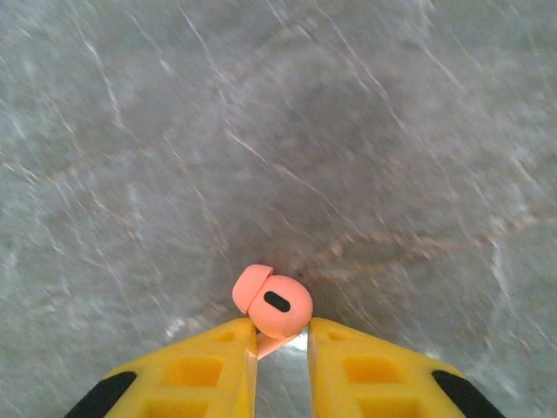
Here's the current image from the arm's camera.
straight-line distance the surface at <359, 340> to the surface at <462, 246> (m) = 0.035
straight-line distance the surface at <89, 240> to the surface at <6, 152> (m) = 0.035
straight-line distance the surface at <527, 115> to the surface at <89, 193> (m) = 0.114
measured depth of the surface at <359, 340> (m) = 0.075
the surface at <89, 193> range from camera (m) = 0.098
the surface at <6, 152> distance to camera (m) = 0.099
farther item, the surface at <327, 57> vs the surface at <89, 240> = surface at <89, 240>
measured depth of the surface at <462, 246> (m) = 0.084
